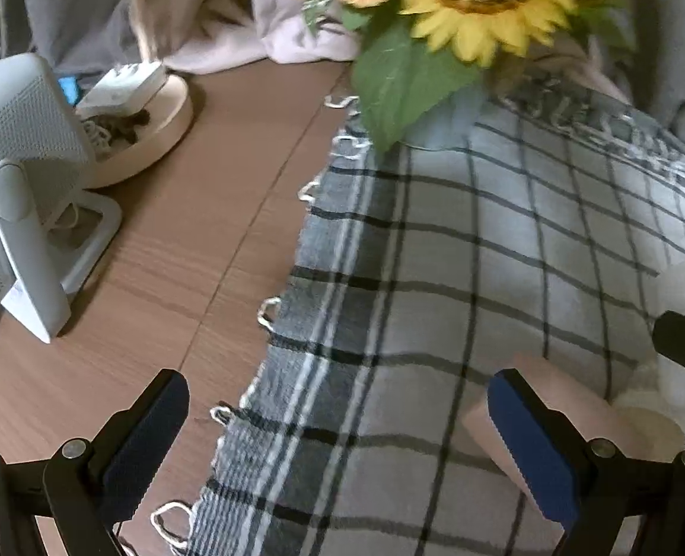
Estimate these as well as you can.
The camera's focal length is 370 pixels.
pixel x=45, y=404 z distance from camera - 20.1 cm
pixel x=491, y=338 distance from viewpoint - 22.9 cm
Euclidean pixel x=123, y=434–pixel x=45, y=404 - 22.9 cm
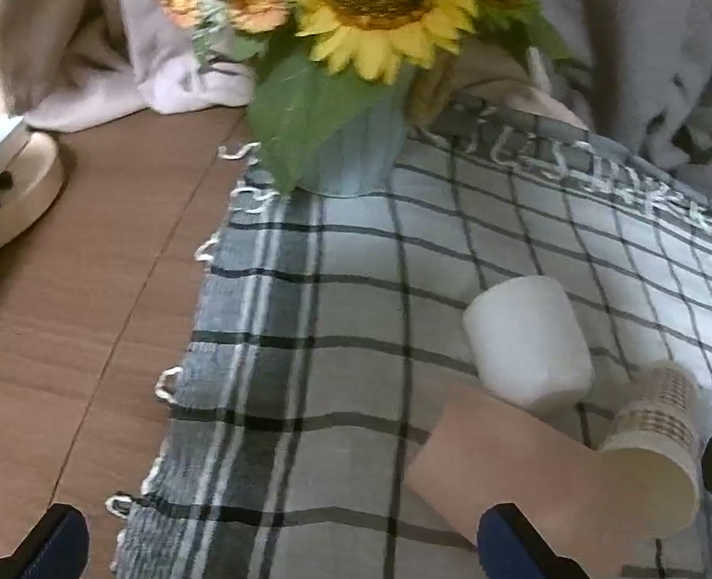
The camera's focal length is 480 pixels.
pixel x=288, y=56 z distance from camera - 24.5 cm
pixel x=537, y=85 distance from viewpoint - 47.2 cm
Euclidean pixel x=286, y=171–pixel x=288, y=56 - 6.8 cm
